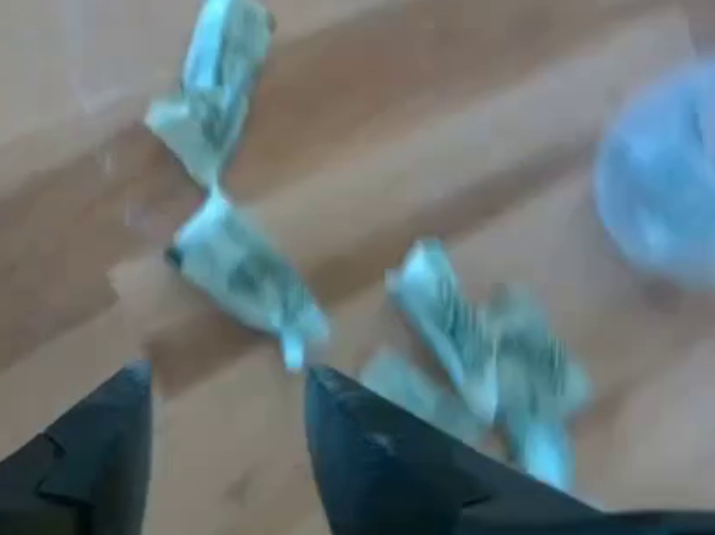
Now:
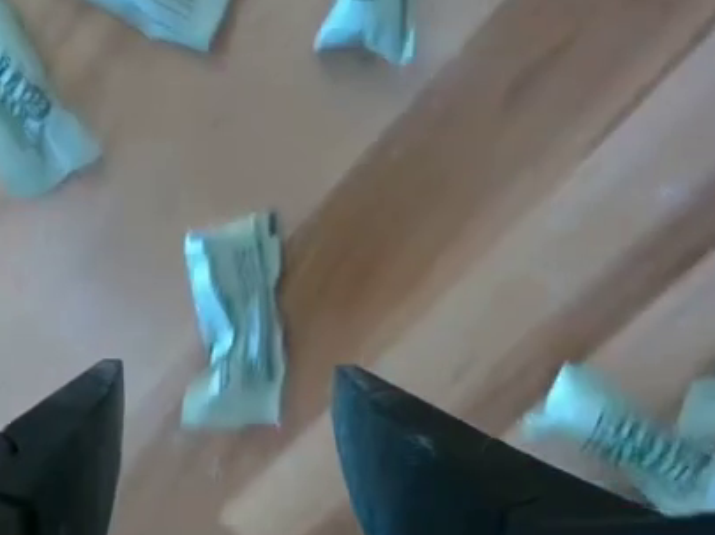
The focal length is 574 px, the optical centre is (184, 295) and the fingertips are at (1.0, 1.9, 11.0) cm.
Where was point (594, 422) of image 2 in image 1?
[433, 292]
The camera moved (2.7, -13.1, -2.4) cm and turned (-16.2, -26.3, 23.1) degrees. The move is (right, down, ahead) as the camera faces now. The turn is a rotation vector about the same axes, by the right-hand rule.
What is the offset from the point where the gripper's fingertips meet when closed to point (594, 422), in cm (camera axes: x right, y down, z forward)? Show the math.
Match in image 1: (433, 292)
Lens distortion: small
Without the rotation = (433, 292) rotated by (16.2, 26.3, -23.1) degrees = (822, -137)
Disparity in y = -137 - 422 = -559 px
Pixels from centre = -137 - 295 = -432 px
Depth = (focal length * move down - pixels from centre * move ahead) / disparity = (574 * (-13.1) - (-432) * (-2.4)) / (-559) = (-7519.4 - 1036.8) / (-559) = -8556.2 / (-559) = 15.3 cm
Right of the camera: about 11.1 cm
Down from the camera: about 3.4 cm
Offset = (right, down, depth) - fingertips = (11.1, 3.4, 15.3) - (1.0, 1.9, 11.0) = (10.1, 1.5, 4.3) cm
Between the fingers? no
